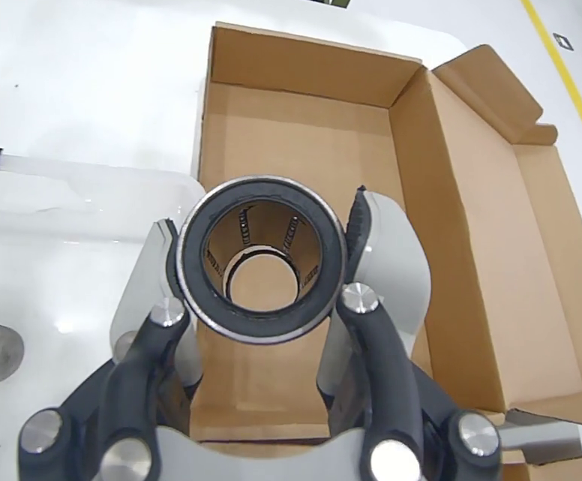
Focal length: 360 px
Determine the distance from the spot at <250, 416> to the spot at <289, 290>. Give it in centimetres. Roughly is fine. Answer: Roughly 10 cm.
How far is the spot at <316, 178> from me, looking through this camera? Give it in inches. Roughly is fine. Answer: Roughly 14 in.
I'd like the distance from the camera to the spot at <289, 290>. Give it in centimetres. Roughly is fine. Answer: Roughly 31 cm.
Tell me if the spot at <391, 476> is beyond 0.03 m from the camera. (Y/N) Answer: Y.
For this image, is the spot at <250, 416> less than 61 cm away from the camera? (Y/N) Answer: Y.
